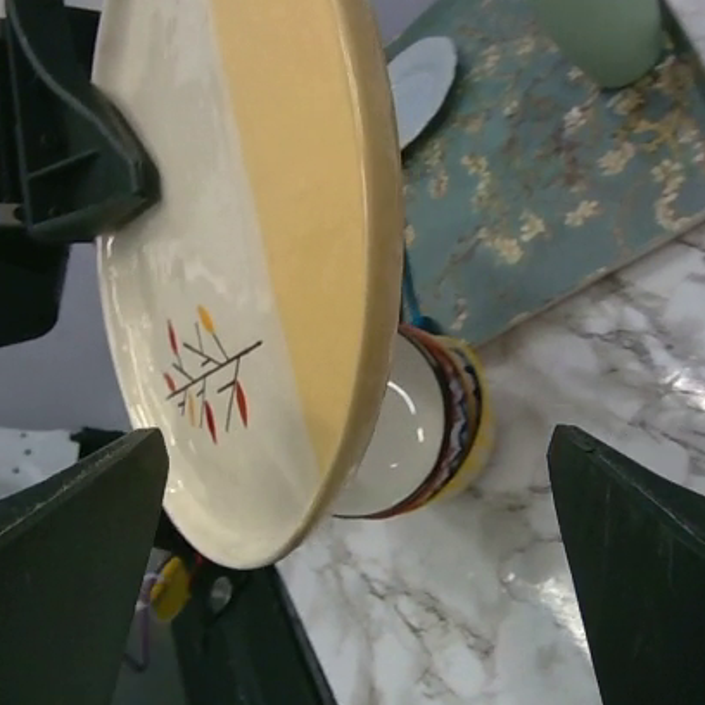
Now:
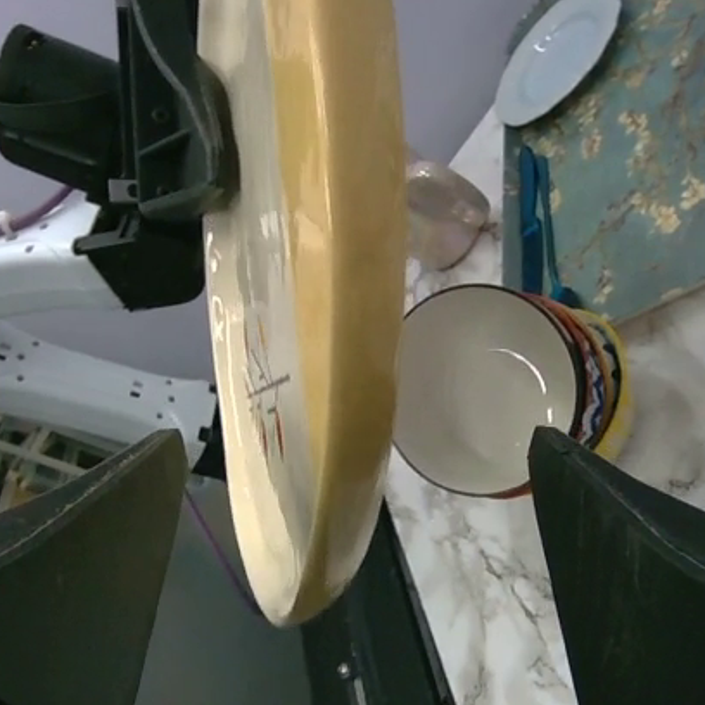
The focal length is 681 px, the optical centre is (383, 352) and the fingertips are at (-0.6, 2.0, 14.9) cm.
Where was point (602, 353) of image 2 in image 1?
[463, 374]
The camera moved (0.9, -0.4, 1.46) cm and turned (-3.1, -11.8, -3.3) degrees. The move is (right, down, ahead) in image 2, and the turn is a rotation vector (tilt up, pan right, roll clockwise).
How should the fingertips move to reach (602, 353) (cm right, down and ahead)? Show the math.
In image 1: (463, 374)
Lens distortion: small
Without the rotation = (463, 374) rotated by (3.1, 11.8, 3.3) degrees = (610, 346)
Disparity in x = 610 - 602 = 8 px, too small to triangulate
Depth ≈ 36.4 cm
Right of the camera = (x - centre x) · depth / focal length = (602 - 383) · 36.4 / 681 = 11.7 cm
Down from the camera = (y - centre y) · depth / focal length = (353 - 352) · 36.4 / 681 = 0.1 cm
Offset = (right, down, depth) - fingertips = (11.7, 0.1, 36.4) - (-0.6, 2.0, 14.9) = (12.3, -1.9, 21.5) cm
Between the fingers? no
